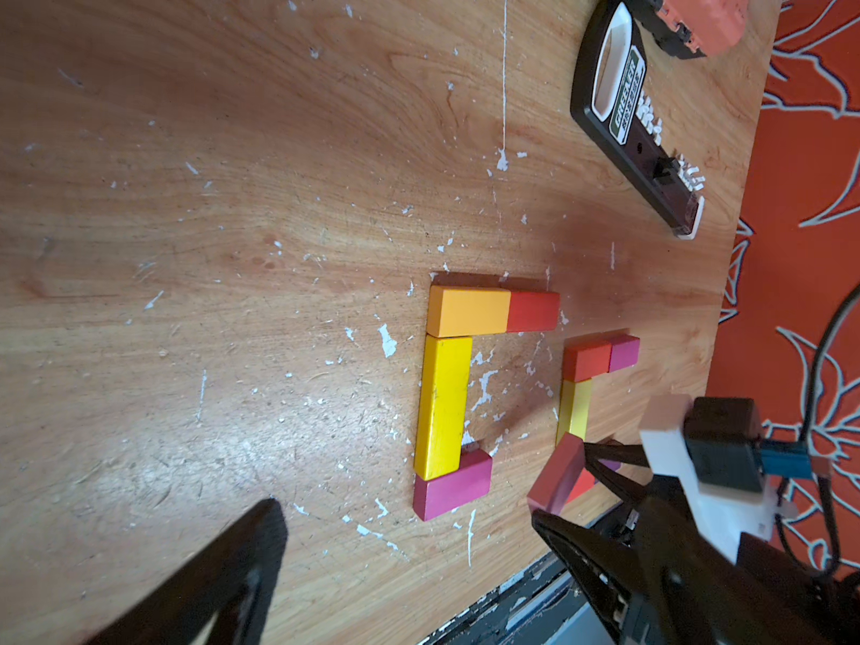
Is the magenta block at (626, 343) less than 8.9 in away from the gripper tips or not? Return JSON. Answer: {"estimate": false}
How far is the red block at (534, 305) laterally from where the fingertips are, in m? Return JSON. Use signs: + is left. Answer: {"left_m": -0.058}
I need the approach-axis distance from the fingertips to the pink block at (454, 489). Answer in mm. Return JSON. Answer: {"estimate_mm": 114}
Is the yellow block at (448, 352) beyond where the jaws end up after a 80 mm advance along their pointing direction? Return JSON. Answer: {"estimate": true}
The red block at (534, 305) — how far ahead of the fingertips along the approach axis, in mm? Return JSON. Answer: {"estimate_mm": 186}
